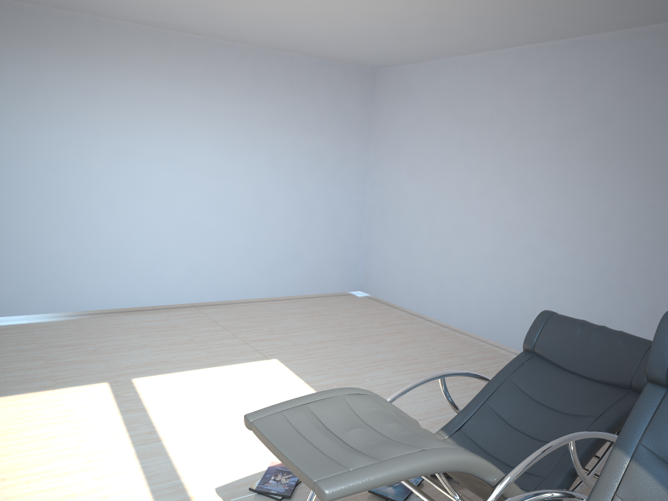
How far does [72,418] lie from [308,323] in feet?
9.51

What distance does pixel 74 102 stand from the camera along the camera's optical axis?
555 centimetres

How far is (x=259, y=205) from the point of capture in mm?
6787

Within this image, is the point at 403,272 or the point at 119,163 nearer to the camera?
the point at 119,163

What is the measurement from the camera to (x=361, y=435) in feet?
7.20

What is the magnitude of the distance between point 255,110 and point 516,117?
9.34 ft

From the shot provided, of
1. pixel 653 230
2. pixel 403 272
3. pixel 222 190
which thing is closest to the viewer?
pixel 653 230

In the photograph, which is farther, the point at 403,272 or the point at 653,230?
the point at 403,272

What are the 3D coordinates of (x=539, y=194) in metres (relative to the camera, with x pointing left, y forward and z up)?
(-1.91, 5.38, 0.52)

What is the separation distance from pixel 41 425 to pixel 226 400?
1.16 m

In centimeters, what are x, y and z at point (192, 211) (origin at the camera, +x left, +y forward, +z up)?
(156, 636, 43)

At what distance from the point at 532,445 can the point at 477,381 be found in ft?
6.92

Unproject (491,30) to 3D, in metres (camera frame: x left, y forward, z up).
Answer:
(-1.37, 5.01, 1.90)

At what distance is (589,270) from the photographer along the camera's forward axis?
16.3 feet

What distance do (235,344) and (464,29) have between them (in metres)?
3.47

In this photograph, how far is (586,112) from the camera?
16.3 ft

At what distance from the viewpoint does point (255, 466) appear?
10.6 feet

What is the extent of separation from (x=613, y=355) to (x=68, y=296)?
499 cm

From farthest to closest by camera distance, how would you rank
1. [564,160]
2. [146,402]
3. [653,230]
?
[564,160], [653,230], [146,402]

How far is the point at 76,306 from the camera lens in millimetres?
5862

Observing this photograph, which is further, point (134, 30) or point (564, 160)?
point (134, 30)

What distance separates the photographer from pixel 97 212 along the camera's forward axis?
5826 mm

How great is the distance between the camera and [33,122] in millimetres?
5392
